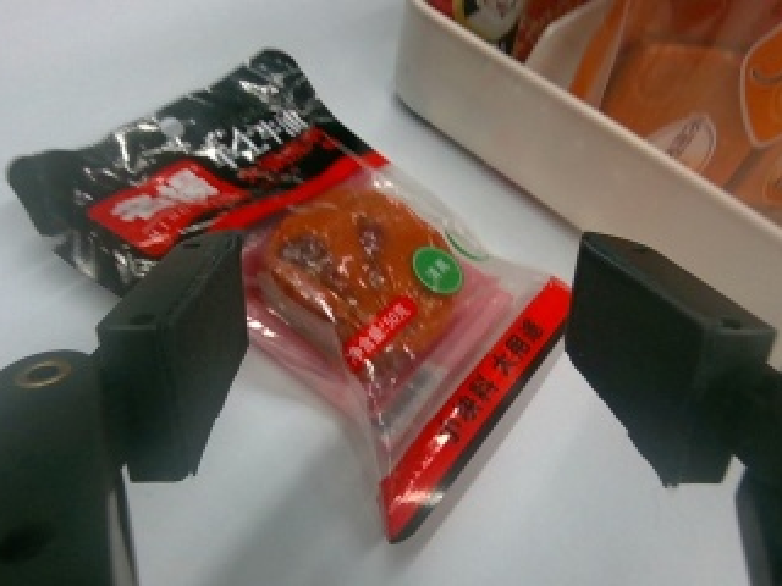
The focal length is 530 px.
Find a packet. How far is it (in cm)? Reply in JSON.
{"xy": [411, 323], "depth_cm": 15.0}
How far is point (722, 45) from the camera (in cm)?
16.4
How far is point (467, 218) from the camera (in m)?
0.209
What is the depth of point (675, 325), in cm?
7.8
